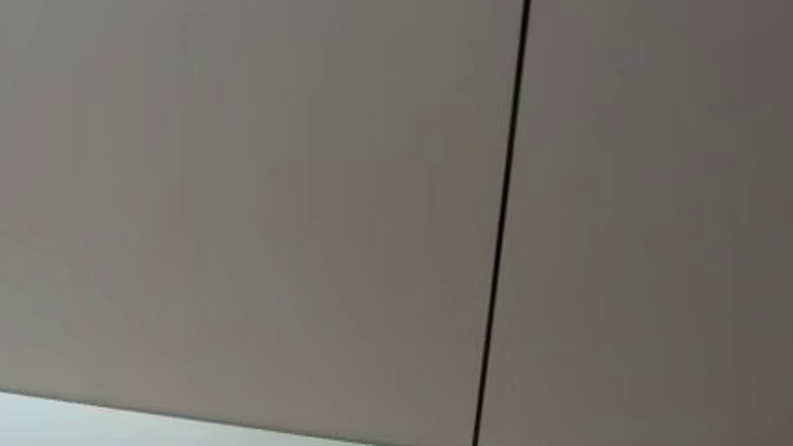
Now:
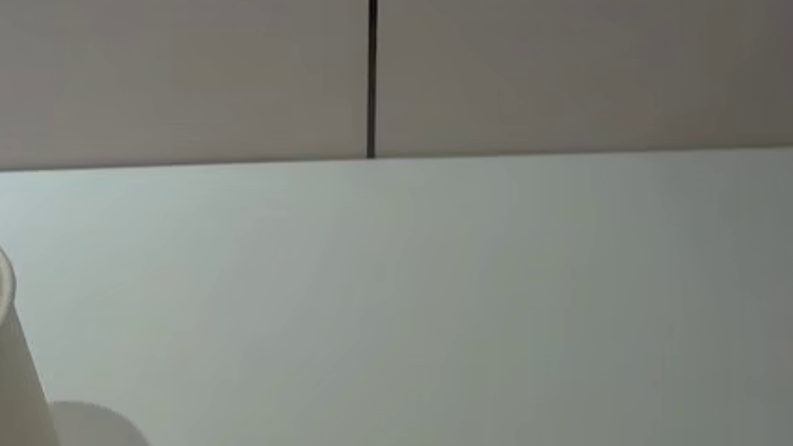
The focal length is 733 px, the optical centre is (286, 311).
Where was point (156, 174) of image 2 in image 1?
[309, 441]
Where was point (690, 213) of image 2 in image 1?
out of view
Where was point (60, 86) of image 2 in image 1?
[256, 368]
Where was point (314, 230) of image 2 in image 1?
out of view
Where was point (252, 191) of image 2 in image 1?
out of view
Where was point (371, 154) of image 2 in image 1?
out of view
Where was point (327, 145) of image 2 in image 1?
[441, 442]
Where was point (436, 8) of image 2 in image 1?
[533, 361]
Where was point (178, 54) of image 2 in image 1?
[344, 362]
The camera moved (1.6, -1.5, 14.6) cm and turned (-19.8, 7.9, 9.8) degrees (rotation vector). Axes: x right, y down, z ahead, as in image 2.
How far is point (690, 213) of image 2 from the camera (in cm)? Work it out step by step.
In image 1: out of view, so can't triangulate
Depth by eye ~ 38.5 cm
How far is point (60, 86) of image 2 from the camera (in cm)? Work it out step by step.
In image 1: (256, 368)
Lens distortion: small
Without the rotation = (256, 368) rotated by (19.8, -7.9, -9.8) degrees = (139, 123)
Disparity in x = 139 - 60 = 79 px
Pixels from centre = 139 - 286 = -147 px
Depth = (focal length * move right - pixels from centre * move ahead) / disparity = (733 * 1.6 - (-147) * 14.6) / 79 = (1172.8 - (-2146.2)) / 79 = 3319 / 79 = 42.0 cm
